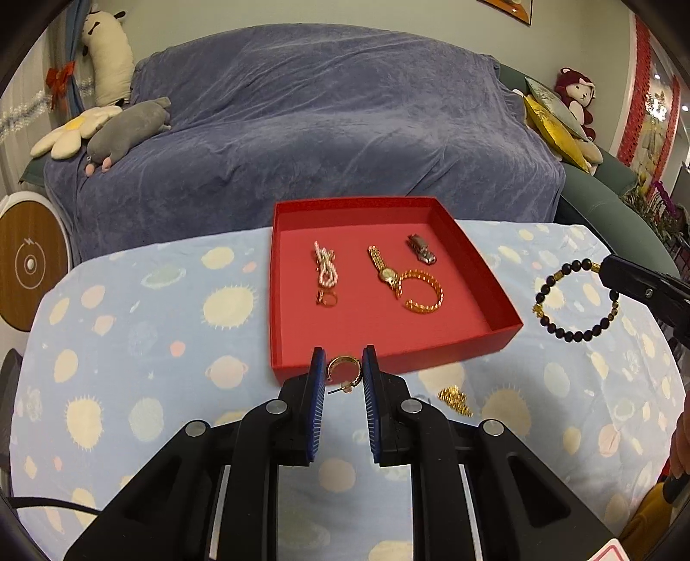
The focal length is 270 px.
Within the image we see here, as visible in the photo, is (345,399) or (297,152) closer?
(345,399)

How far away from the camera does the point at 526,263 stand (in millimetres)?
372

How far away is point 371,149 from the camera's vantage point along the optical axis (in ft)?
2.419

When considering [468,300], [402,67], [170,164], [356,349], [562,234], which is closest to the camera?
[356,349]

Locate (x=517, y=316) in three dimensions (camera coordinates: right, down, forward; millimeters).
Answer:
(175, 27, 233)

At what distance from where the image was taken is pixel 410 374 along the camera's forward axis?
0.243 meters

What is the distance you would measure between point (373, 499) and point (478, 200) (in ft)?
3.204

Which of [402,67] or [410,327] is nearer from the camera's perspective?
[410,327]

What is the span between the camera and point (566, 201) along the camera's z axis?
857mm

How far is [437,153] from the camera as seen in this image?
776mm

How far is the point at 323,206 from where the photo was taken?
14.15 inches

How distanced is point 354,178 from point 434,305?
60.7cm

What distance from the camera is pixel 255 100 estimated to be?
0.866 m

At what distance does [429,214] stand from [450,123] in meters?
0.838

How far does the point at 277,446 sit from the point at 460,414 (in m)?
0.210

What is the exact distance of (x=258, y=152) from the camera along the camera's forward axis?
69.0 centimetres

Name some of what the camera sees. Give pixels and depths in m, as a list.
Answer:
- gold earring [343, 373]: 0.115 m
- red box [500, 340]: 0.236 m
- spotty blue cloth [130, 327]: 0.247 m

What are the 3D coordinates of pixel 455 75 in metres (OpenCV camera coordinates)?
(0.566, -1.123, 0.971)
